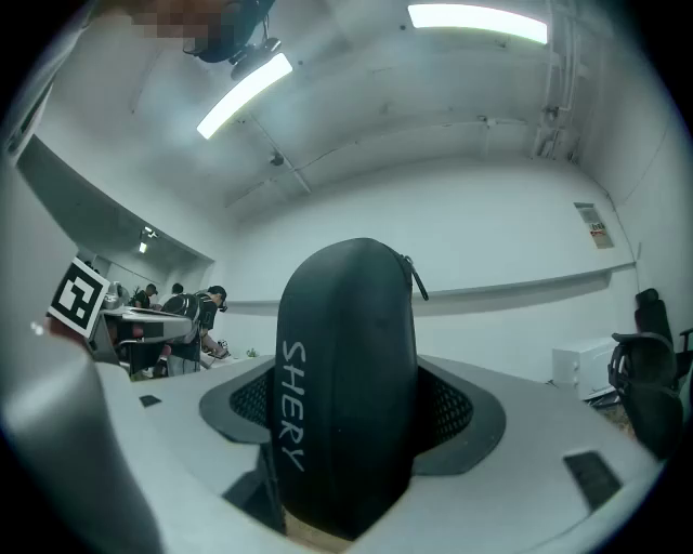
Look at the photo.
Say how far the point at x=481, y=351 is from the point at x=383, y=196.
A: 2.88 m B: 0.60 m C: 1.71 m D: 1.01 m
C
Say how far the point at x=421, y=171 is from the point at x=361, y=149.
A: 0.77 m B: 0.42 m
A
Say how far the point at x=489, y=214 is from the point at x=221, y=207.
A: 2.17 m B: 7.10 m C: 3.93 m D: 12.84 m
C
